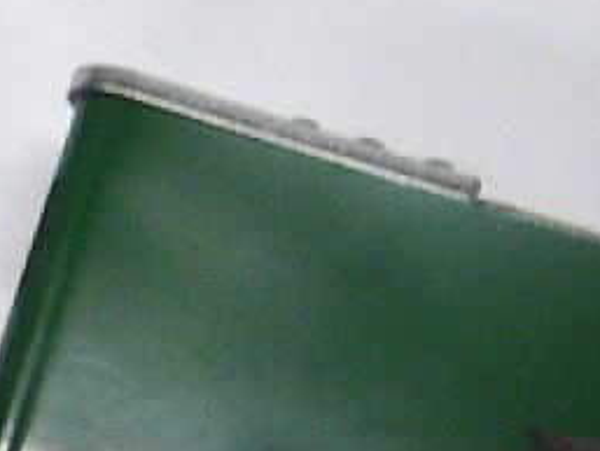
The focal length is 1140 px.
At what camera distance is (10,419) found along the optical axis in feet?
0.656

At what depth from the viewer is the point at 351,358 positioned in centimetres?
21.2

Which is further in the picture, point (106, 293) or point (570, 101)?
point (570, 101)

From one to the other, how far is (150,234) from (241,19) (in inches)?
4.14

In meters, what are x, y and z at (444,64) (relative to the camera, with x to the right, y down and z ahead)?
(0.038, -0.042, 0.306)

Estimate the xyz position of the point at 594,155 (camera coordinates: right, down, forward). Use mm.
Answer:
(77, -18, 307)

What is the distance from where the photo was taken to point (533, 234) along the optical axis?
0.732 ft

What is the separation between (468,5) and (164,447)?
16.2cm

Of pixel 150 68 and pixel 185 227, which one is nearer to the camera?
pixel 185 227

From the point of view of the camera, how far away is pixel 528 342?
218 mm

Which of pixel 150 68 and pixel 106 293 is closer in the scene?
pixel 106 293

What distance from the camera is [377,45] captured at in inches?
11.95

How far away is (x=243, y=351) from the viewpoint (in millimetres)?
209

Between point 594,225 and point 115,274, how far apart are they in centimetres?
14.5

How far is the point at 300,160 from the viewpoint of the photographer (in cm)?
21.8

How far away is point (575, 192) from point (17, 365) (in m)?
0.161

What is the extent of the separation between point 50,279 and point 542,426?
9.5 cm

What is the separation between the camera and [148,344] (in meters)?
0.206

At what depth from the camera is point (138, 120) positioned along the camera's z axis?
21.4 cm

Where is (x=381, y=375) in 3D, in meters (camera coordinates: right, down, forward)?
(0.015, 0.028, 0.212)

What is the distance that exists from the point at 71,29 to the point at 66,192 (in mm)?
90
